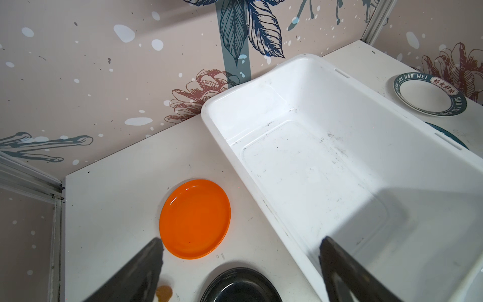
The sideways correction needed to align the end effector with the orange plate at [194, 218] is ten centimetres to the left.
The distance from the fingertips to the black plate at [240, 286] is twenty-seven centimetres.
